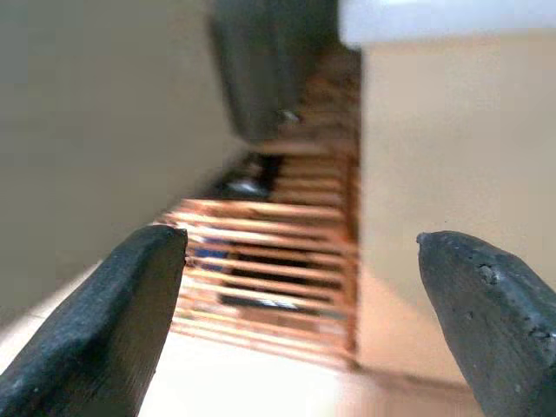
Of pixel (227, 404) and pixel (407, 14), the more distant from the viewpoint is pixel (227, 404).
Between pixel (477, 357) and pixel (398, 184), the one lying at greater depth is pixel (398, 184).
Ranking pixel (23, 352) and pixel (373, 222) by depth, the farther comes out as pixel (373, 222).
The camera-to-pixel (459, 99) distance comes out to 12.9in.
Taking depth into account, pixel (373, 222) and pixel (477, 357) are 15.9in apart.
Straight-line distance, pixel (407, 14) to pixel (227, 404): 32.9in.
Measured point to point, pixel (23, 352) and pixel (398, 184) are 15.9in apart.
